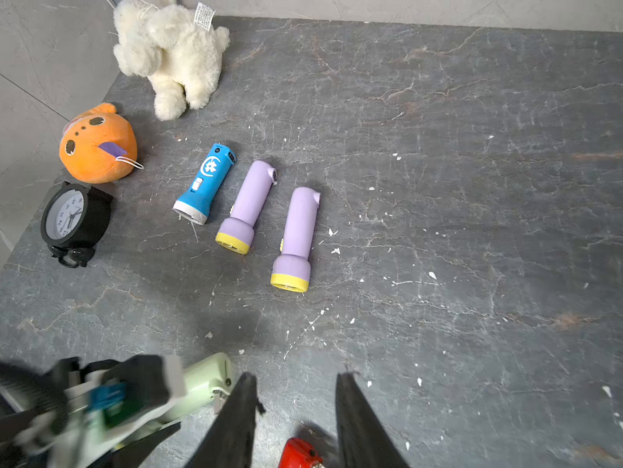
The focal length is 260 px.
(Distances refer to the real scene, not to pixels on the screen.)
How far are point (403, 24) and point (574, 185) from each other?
307 millimetres

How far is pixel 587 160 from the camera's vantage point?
296 mm

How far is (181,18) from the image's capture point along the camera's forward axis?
38.1cm

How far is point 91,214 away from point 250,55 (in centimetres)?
37.3

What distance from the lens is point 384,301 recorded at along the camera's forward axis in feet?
0.991

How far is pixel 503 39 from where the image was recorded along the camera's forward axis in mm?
359

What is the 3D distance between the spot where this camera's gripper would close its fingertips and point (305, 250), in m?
0.220

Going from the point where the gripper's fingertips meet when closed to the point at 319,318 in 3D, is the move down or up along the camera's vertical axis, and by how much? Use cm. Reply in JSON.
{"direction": "down", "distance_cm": 4.4}

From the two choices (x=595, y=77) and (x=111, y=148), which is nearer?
(x=595, y=77)

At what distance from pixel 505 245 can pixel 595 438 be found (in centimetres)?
16.3

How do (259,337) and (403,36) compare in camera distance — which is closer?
(259,337)

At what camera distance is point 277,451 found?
0.284 meters

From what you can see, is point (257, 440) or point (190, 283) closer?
point (257, 440)

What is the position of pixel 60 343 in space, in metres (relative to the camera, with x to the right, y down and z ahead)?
(-0.396, 0.160, 0.391)

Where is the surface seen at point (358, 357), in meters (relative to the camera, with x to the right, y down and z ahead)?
(0.051, 0.127, 0.292)

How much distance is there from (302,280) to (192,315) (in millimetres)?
170

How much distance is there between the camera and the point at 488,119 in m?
0.334

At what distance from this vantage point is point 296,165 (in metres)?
0.381

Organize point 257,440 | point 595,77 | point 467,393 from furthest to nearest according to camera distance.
point 595,77, point 257,440, point 467,393

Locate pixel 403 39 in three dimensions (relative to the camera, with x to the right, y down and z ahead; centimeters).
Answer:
(13.6, -27.0, 39.8)

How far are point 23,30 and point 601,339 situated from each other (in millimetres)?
952

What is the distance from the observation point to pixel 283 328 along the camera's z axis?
31.9cm

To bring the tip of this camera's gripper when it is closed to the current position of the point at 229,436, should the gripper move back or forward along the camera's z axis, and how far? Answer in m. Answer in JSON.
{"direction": "back", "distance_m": 0.029}

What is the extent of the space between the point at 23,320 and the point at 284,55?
615 mm

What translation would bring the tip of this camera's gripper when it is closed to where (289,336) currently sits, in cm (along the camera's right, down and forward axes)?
(-2.3, 6.4, 21.9)

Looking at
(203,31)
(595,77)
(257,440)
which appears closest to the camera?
(257,440)

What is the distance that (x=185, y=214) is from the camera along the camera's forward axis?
0.374m
